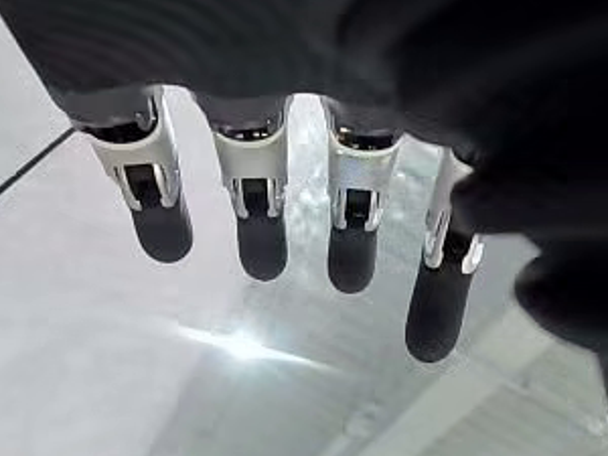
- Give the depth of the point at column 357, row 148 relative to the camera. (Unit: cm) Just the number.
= 15.0
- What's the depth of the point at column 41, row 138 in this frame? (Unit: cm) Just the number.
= 58.7
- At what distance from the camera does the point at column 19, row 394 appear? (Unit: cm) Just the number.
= 42.3
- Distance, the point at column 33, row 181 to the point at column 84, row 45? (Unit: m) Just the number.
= 0.499
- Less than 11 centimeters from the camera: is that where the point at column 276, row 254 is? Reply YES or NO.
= NO
